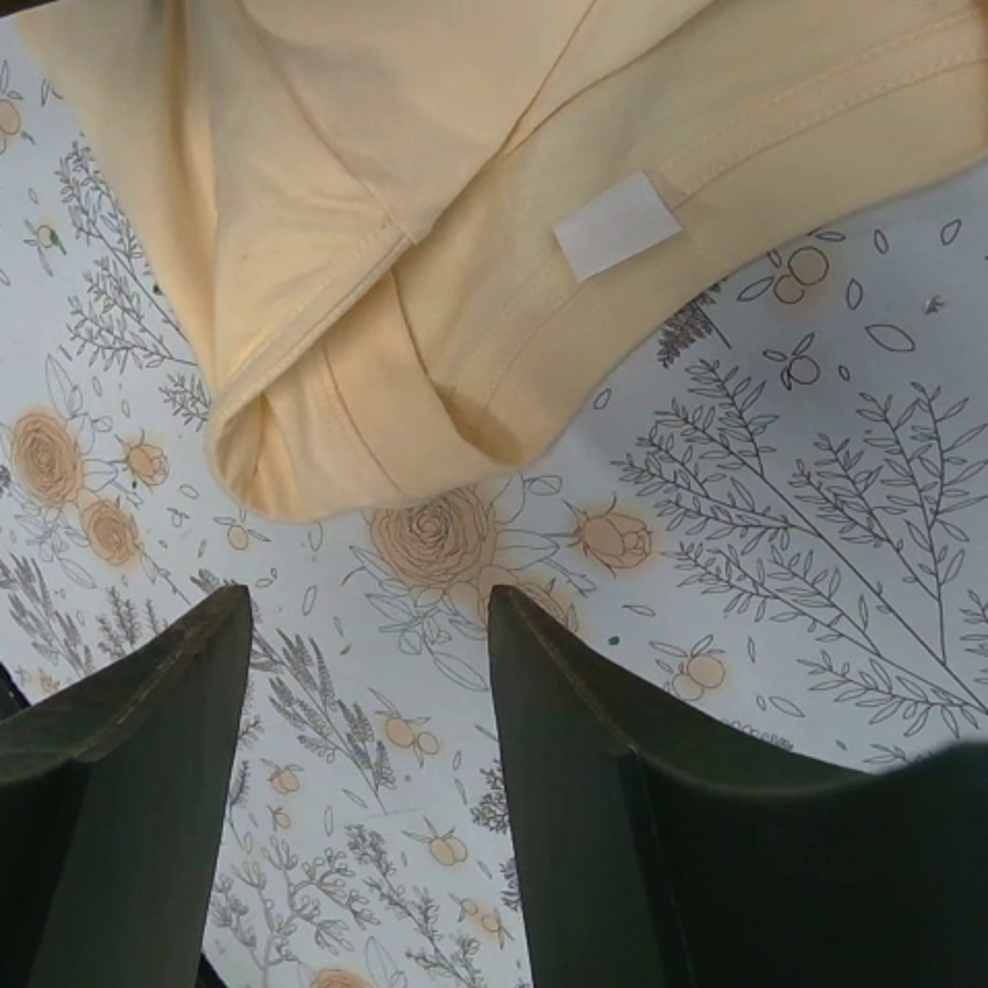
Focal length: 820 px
I'm trying to figure out the layout here. Is the bare floral table covering located at (780, 521) on the left or the right of the cloth located at (344, 172) in the photo? -> right
After the gripper moves 2.3 cm in its pointing direction, are the fingertips beyond the point level with the bare floral table covering located at (780, 521)? (yes/no) -> no
quick one: in the image, would the cloth located at (344, 172) go down or up to get to the bare floral table covering located at (780, 521)? -> down
Will moving the gripper forward by 30 cm overshoot the cloth located at (344, 172) at the fingertips? (yes/no) -> yes
